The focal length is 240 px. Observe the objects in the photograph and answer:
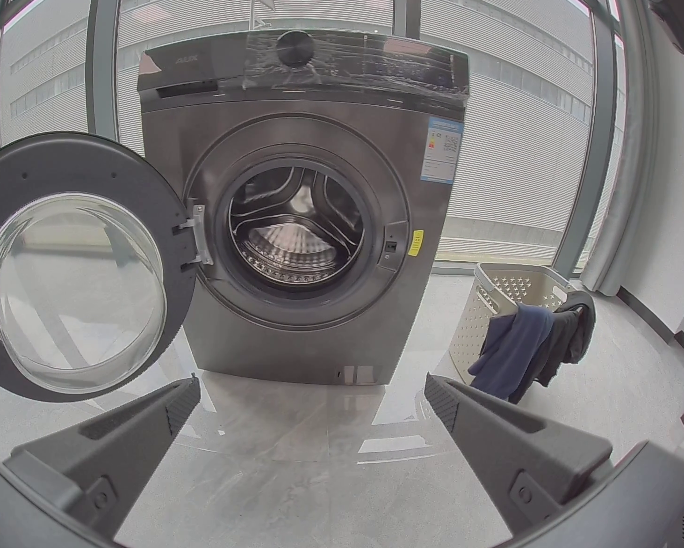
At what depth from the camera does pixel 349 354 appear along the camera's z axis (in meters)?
0.621

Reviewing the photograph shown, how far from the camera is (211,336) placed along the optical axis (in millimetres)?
570

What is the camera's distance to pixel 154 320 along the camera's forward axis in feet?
1.020

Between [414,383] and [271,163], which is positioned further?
[414,383]

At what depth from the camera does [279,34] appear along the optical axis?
26.1cm

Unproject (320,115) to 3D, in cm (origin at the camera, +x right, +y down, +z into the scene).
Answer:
(-2.9, -25.0, 33.7)

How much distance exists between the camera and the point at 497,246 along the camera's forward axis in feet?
4.751

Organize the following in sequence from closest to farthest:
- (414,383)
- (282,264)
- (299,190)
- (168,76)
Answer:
1. (168,76)
2. (299,190)
3. (282,264)
4. (414,383)

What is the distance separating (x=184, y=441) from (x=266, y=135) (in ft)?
2.364

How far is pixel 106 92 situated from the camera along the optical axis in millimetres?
658

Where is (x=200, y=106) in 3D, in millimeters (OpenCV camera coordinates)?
(-227, -278, 304)

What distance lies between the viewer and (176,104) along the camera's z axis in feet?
0.965

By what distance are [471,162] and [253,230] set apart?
3.893ft

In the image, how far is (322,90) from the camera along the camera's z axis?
314 mm

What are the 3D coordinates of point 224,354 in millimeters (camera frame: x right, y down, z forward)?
(-319, 230, 608)

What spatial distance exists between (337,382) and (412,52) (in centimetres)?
78.2

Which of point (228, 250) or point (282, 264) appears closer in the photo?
point (228, 250)

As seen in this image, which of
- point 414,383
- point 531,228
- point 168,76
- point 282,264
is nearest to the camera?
point 168,76

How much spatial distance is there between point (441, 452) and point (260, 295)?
617 millimetres

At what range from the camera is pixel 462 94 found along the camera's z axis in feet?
1.058

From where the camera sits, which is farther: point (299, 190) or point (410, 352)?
point (410, 352)

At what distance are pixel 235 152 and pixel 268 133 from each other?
66 mm

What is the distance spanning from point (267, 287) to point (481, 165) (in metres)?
1.281
